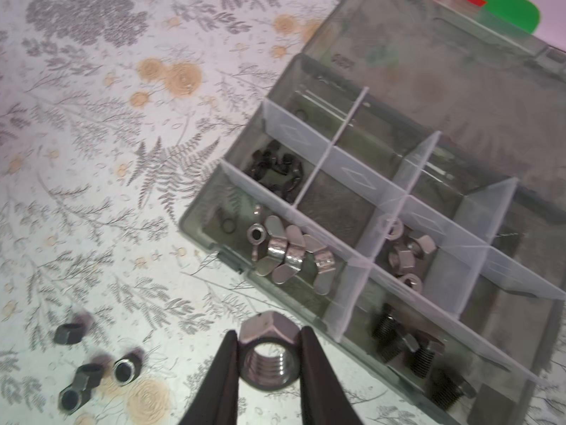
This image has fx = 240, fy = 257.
1. From the camera, how far is the silver nut at (269, 364), in millimetres? Format: JSON
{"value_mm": 77}
2. Which one is closer up, pixel (259, 400) or pixel (525, 412)? Format: JSON
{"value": "pixel (259, 400)"}
3. If you measured straight from pixel (426, 134) to the silver nut at (269, 364) with a ruler, what would you get, in millimetres? Format: JSON
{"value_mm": 229}
4. What's the straight distance from pixel (290, 136) over to pixel (259, 400), in millimetres? Format: JSON
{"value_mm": 210}
